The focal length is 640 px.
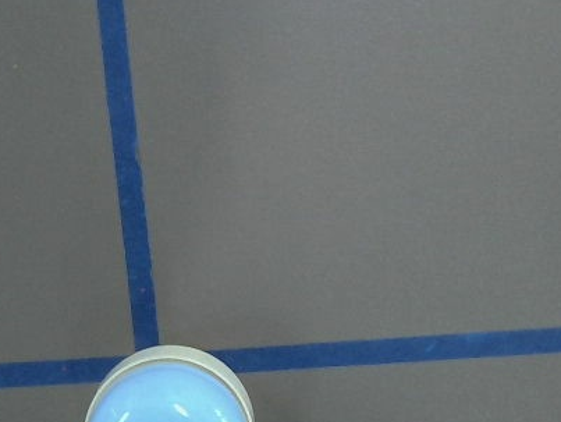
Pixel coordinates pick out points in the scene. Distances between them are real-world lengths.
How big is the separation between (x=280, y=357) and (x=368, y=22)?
5.21 inches

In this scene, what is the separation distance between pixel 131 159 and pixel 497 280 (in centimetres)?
14.9

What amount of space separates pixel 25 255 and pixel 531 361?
0.661ft

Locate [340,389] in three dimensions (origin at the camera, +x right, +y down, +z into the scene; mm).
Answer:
(23, 70, 255)

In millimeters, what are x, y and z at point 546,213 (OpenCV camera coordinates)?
(101, 1, 256)

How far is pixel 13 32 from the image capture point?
9.38 inches

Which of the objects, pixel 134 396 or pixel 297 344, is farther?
pixel 297 344

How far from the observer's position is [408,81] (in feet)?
0.817

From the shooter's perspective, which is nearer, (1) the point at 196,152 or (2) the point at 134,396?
(2) the point at 134,396

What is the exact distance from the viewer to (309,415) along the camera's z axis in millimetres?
255

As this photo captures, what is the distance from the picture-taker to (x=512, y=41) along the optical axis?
25.0 centimetres

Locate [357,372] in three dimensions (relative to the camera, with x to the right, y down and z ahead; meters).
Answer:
(0.030, 0.063, 0.255)

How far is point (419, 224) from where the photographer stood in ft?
0.829

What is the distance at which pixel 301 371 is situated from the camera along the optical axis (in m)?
0.253

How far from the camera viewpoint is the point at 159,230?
0.809 feet

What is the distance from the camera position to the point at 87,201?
244 millimetres

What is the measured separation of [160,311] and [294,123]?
0.294 ft

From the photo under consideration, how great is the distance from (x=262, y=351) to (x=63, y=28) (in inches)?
5.76

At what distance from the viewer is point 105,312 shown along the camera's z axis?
247mm

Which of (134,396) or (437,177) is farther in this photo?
(437,177)

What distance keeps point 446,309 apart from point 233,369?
0.086m
